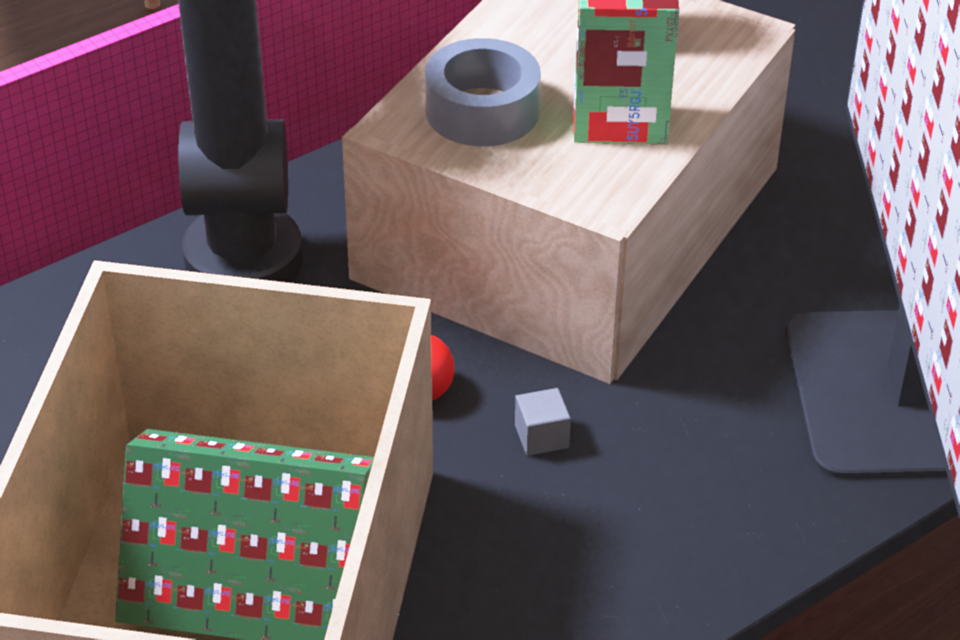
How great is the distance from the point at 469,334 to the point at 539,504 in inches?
9.30

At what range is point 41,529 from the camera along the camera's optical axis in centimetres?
168.7

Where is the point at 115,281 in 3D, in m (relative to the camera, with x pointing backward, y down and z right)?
(-1.779, -0.034, -0.320)

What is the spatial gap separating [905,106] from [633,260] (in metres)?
0.29

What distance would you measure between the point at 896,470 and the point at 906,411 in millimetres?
79

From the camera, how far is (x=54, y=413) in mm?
1686

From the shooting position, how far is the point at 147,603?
5.629 feet

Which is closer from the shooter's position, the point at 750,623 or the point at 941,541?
the point at 750,623

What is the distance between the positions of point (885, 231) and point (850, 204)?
248mm

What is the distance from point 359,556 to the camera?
5.041 ft

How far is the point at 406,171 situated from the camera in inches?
76.76

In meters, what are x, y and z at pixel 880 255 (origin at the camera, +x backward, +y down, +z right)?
(-2.125, -0.068, 0.420)

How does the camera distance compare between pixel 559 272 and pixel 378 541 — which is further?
pixel 559 272

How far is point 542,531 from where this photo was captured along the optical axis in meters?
1.84

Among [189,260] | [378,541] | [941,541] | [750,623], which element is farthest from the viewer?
[941,541]

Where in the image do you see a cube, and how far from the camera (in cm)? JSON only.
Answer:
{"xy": [542, 421], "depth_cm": 188.8}

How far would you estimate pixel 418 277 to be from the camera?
203.6 cm

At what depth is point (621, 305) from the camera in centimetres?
192.0
